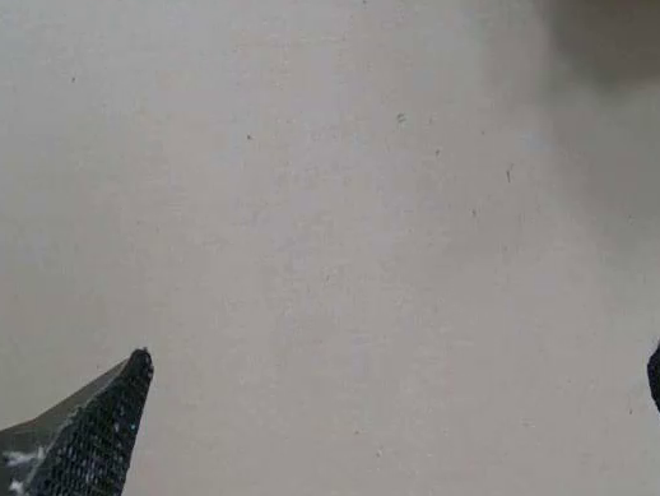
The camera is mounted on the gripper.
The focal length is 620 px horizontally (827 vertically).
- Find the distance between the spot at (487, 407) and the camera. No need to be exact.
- Approximately 50 cm
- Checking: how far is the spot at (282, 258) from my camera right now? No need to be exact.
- Approximately 47 cm
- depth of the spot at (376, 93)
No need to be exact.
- Approximately 44 cm
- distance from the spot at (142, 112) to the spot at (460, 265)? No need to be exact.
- Approximately 25 cm
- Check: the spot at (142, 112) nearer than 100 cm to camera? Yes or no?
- Yes
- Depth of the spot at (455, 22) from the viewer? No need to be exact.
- Approximately 42 cm
